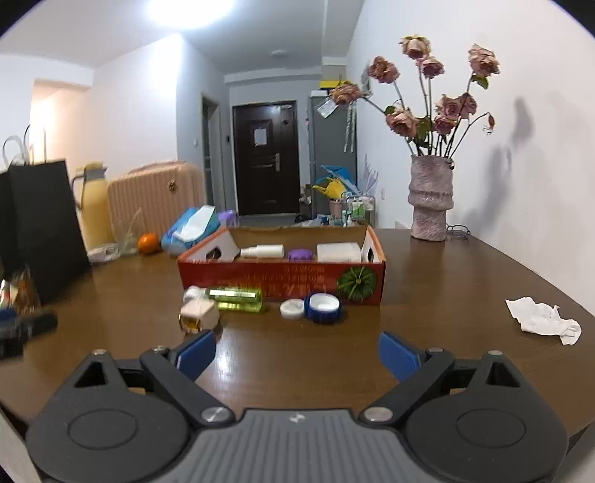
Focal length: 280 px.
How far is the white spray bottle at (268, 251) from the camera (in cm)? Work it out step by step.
Actual size ≈ 10.2 cm
Edges: (240, 251), (284, 251)
Size in the image = 284 − 240 = 44 px
Distance = focal length × actual size ÷ size in the image = 280 × 10.2 ÷ 44 = 64.9 cm
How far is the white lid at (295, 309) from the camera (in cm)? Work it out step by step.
Actual size ≈ 3.5 cm
Edges: (279, 309), (304, 309)
Size in the image = 304 − 279 = 25 px
Distance = focal length × actual size ÷ size in the image = 280 × 3.5 ÷ 25 = 39.2 cm
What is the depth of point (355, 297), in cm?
40.6
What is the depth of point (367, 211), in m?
2.23
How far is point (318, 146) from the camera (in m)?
3.04
